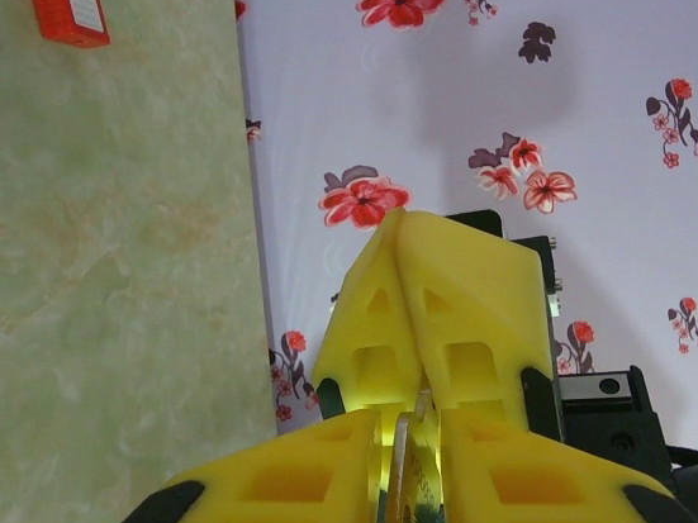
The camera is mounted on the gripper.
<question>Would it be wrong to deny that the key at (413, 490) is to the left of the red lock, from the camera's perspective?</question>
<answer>no</answer>
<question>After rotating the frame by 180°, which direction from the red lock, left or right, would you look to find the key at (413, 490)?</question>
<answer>left</answer>
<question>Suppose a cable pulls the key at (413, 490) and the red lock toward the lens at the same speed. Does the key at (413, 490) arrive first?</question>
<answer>yes</answer>
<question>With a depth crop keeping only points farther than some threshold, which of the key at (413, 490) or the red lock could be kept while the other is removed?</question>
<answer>the red lock</answer>
